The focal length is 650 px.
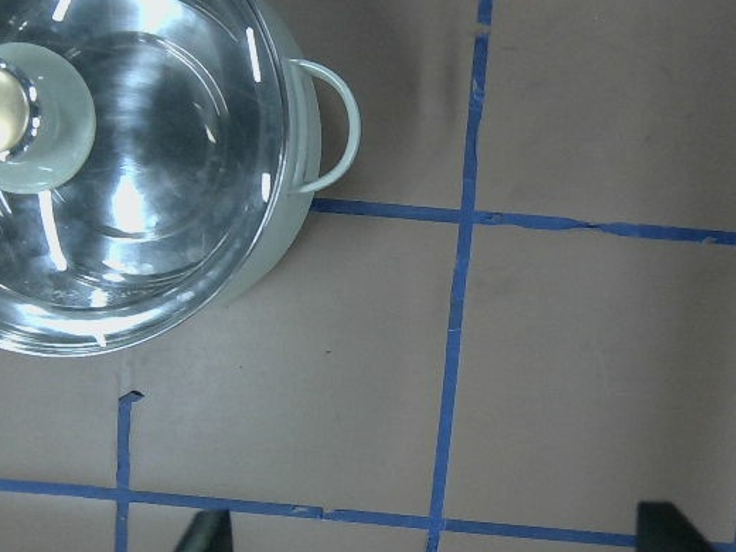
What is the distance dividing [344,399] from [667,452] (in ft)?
0.806

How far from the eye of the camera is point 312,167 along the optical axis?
0.395m

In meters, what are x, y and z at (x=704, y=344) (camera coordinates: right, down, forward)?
(0.246, 0.050, 0.472)

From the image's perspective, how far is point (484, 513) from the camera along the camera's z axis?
19.59 inches

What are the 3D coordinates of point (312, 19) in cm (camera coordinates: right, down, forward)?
(-3.9, -17.9, 45.8)

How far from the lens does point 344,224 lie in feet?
1.560

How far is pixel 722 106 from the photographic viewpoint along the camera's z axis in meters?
0.450

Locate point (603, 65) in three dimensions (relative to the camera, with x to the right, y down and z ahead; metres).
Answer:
(0.164, -0.146, 0.451)

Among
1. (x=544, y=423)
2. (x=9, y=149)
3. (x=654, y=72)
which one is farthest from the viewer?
(x=544, y=423)

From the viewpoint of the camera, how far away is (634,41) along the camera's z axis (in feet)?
1.468

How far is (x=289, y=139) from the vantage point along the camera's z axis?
0.350 metres

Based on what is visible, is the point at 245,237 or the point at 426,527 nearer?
the point at 245,237

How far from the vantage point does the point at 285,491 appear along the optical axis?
50.4 cm

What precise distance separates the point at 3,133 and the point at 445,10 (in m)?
0.296

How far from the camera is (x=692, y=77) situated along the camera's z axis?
0.448 meters

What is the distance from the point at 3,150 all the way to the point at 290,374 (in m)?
0.262

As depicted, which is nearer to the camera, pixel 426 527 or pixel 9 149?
pixel 9 149

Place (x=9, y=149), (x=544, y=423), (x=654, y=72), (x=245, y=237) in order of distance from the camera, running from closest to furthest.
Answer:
(x=9, y=149) → (x=245, y=237) → (x=654, y=72) → (x=544, y=423)

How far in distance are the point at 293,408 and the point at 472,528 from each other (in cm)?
16.6

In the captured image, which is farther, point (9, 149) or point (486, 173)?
point (486, 173)

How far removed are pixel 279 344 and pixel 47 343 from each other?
0.171 metres

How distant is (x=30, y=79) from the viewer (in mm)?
287

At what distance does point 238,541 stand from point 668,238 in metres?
0.396
